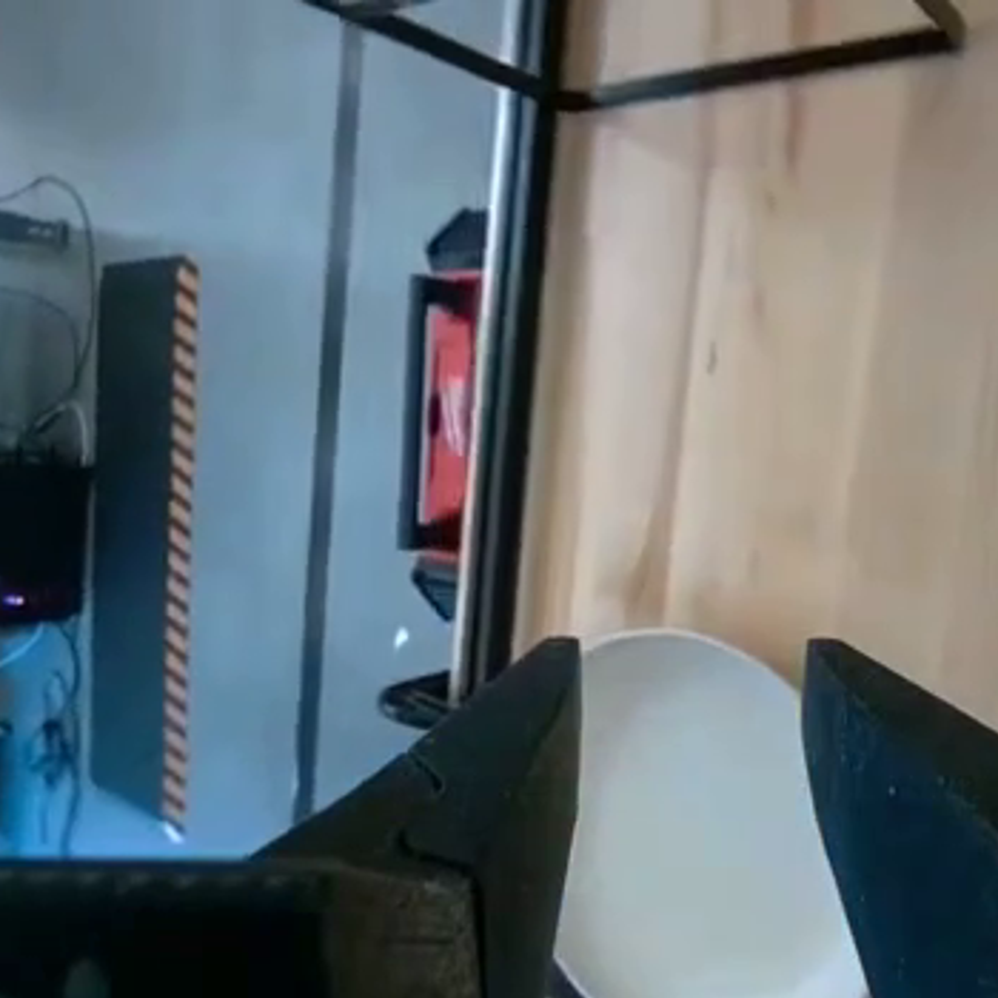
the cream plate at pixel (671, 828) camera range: 45.1 centimetres
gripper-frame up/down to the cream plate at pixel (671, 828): 23.9 centimetres down
